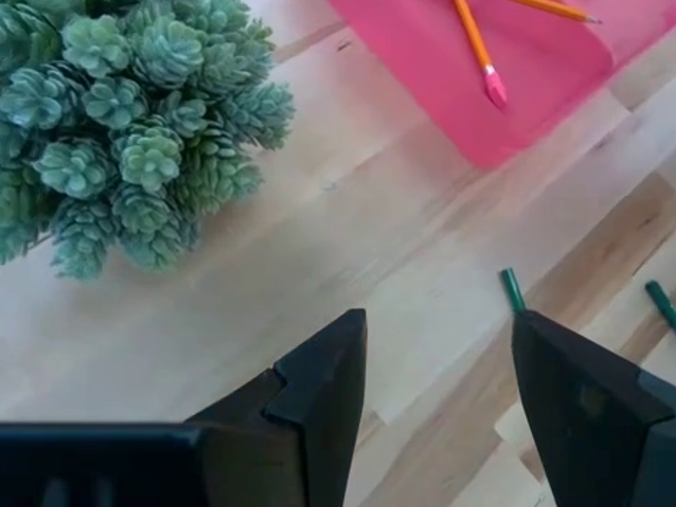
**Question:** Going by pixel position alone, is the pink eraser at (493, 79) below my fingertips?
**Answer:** no

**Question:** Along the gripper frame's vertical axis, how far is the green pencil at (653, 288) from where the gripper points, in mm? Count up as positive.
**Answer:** -82

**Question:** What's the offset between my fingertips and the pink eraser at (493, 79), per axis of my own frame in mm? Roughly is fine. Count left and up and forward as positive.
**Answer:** [-53, 57, 263]

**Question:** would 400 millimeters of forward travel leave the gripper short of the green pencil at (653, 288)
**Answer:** no

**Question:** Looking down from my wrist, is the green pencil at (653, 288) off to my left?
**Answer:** no

